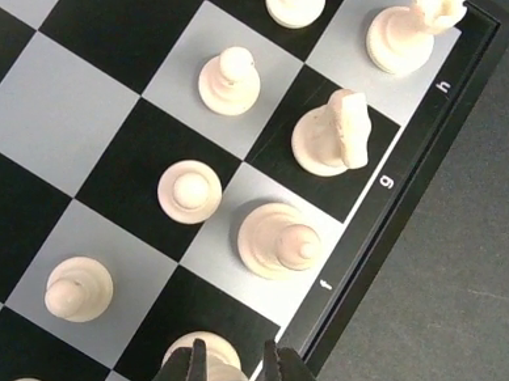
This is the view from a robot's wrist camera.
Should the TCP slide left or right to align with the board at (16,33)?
left
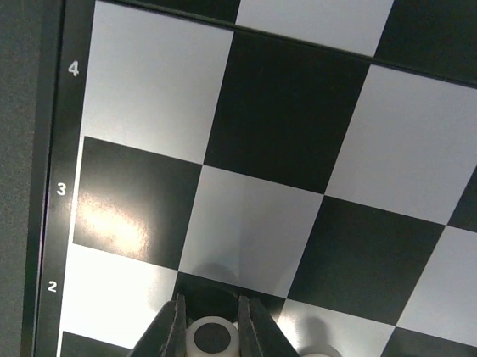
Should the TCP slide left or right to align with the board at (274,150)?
right
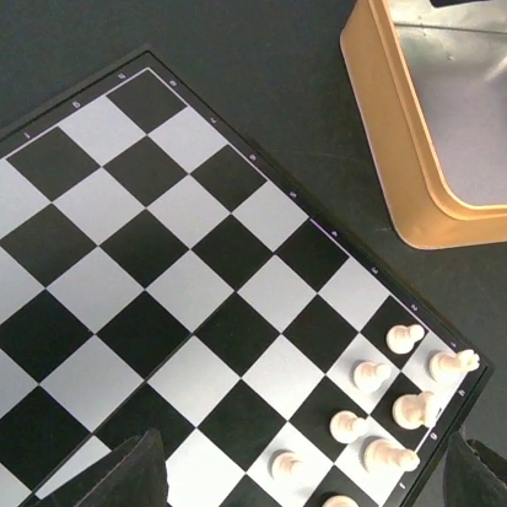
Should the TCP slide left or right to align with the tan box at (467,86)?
right
